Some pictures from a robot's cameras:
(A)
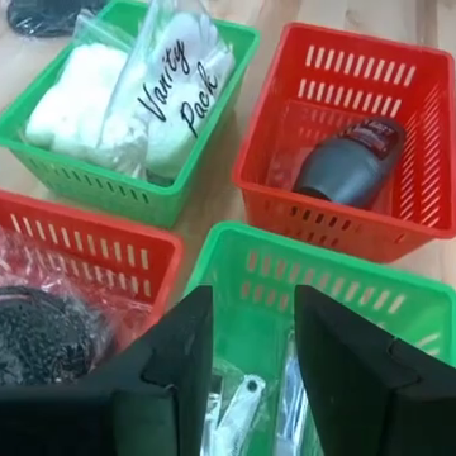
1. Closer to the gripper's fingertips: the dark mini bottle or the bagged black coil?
bagged black coil
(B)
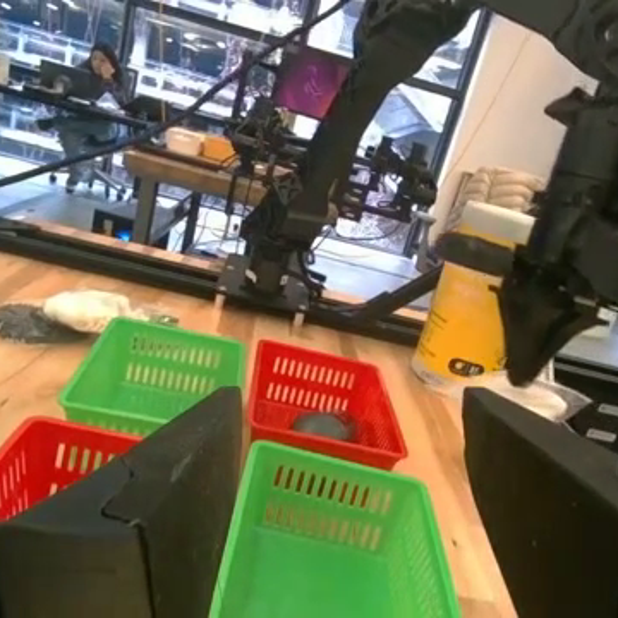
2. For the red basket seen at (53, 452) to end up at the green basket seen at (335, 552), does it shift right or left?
right
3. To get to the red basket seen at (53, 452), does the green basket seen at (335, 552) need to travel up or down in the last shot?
up
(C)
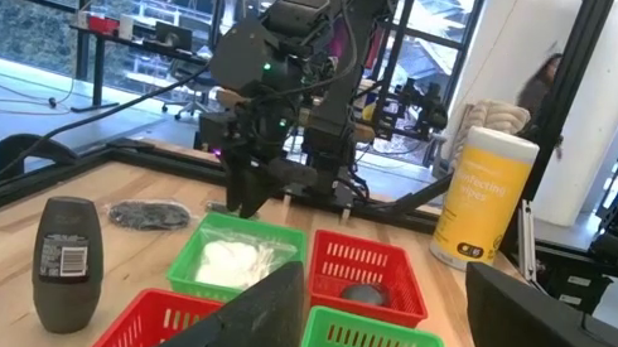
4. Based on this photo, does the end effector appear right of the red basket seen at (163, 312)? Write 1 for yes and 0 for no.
1
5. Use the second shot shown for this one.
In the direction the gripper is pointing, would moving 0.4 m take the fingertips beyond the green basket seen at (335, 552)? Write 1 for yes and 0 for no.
1
